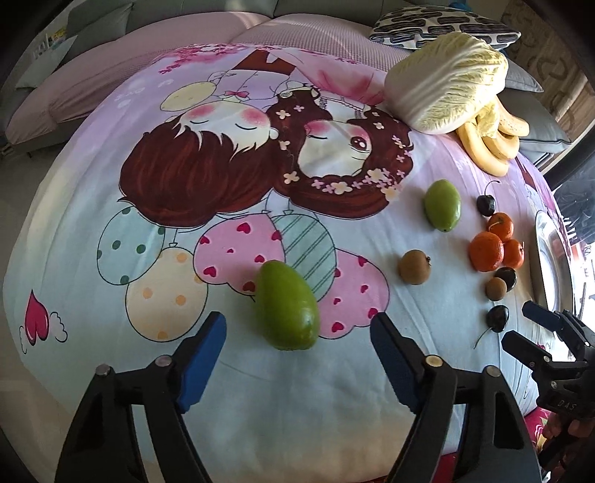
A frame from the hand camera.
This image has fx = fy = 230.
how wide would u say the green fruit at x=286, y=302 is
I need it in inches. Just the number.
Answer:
1.3
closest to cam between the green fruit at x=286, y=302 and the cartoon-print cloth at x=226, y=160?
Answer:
green fruit
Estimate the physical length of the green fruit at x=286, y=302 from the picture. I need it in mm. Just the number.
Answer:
52
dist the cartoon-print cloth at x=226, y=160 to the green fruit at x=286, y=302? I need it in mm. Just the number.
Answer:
130
